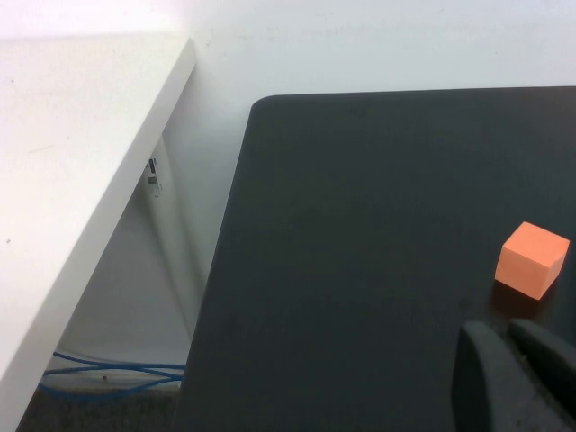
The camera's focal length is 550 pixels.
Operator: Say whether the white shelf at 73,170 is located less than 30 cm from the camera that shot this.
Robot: No
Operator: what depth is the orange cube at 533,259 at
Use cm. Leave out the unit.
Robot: 37.2
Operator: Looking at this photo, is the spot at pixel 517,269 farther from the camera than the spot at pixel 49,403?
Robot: No
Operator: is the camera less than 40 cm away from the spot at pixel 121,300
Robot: No
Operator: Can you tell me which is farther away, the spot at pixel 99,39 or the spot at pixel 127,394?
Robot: spot at pixel 127,394
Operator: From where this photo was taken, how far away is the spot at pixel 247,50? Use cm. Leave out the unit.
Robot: 59.6
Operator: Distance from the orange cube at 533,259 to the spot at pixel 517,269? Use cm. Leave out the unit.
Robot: 1.5
